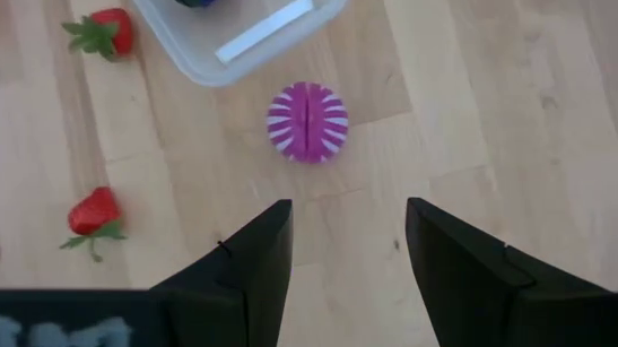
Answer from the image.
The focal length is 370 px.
Do I correct left or right to get aligned with the purple striped fruit seen at (307, 120)? -> left
what is distance of the purple striped fruit seen at (307, 120) to the camera
Use inches. -> 9
